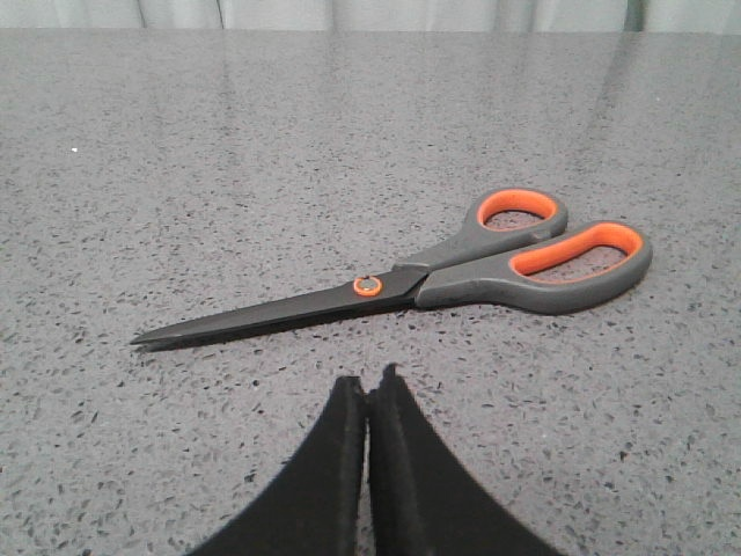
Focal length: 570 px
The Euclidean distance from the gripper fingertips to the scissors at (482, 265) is 4.5 inches.
